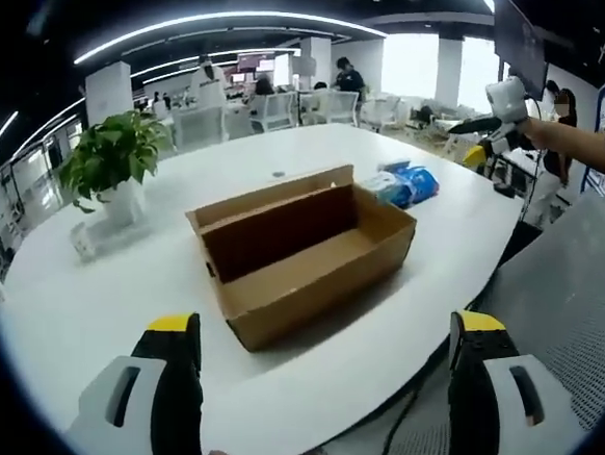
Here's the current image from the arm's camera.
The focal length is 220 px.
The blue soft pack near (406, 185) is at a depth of 0.464m.
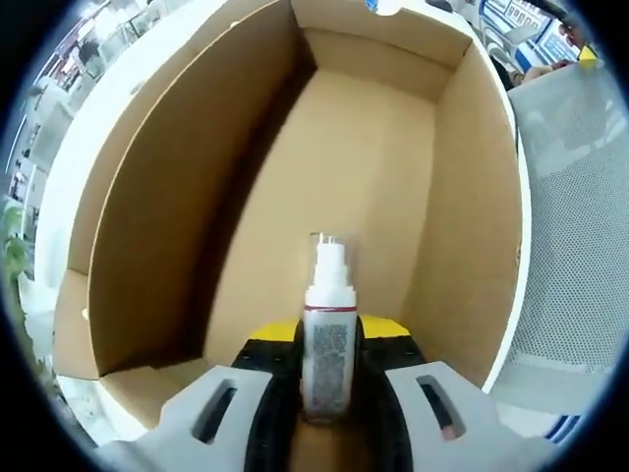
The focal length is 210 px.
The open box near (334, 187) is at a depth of 0.143m.
